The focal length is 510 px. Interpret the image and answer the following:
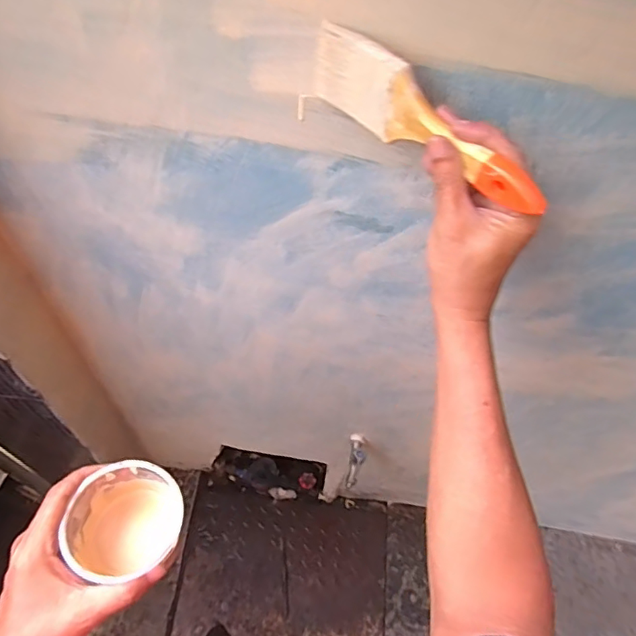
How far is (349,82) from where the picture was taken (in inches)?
15.32

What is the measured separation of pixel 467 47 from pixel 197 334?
0.58 meters

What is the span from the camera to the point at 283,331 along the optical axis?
0.78 metres

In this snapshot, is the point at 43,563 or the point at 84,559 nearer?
the point at 43,563

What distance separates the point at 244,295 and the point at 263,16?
1.248 feet

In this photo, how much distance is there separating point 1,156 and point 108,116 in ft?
0.51

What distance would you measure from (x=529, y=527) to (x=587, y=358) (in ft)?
1.40

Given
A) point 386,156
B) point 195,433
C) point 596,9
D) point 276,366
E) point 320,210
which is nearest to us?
point 596,9

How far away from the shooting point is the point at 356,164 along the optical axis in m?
0.49

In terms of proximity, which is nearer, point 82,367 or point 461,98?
point 461,98

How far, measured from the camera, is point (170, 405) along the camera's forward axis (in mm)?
1073

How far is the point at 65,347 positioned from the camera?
86.0 cm

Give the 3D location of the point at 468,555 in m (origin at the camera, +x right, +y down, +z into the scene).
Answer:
(0.107, 0.169, 0.366)

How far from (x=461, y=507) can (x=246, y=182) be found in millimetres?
364

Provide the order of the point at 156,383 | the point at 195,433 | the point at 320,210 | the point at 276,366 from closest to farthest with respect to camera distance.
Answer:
the point at 320,210 → the point at 276,366 → the point at 156,383 → the point at 195,433

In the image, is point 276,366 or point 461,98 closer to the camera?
point 461,98

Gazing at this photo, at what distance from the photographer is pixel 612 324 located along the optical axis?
0.64m

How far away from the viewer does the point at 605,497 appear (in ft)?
3.77

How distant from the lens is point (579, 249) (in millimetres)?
535

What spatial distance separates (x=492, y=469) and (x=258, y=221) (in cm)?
35.5

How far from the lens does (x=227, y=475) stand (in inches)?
59.62

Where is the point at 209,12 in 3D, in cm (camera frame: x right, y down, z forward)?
(-8.1, -23.0, 38.6)

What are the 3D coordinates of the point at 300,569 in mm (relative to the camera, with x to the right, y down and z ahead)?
(-47, 680, 1386)
